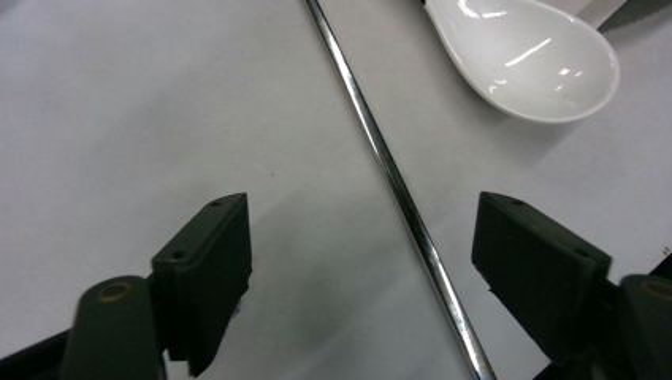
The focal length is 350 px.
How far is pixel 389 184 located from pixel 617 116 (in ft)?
0.31

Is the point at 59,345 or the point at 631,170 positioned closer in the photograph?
the point at 59,345

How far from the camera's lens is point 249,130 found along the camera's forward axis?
12.3 cm

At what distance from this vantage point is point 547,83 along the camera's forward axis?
0.13m

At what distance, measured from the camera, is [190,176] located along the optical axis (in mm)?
121

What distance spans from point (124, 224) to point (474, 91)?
136 millimetres

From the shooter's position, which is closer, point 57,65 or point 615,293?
point 615,293

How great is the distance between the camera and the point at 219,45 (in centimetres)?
12.4

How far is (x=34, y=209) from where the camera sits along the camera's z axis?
0.12m

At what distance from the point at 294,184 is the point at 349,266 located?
0.04 m

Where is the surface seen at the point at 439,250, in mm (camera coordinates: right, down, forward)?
(38, 22, 127)

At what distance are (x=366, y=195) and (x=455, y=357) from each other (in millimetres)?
68

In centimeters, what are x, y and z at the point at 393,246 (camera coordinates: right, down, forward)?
(2.1, 2.0, 12.6)

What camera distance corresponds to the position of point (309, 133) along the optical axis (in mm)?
125

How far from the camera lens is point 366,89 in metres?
0.13

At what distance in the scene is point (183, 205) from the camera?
0.395 ft

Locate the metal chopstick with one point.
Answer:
(397, 190)
